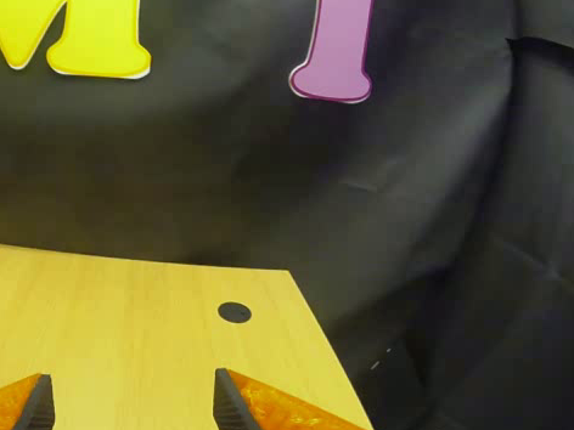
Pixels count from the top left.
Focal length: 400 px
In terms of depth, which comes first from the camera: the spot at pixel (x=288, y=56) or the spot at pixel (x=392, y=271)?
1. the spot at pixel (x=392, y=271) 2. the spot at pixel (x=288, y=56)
2

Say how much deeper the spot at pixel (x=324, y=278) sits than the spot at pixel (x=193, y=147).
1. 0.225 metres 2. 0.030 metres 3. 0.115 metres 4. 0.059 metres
1

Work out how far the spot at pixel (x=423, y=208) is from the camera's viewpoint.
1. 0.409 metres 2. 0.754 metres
2

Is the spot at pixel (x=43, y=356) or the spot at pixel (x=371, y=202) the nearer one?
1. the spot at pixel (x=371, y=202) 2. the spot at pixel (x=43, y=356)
2

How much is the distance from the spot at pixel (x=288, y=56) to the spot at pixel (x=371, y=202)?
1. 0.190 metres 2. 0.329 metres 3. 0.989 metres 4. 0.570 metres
2

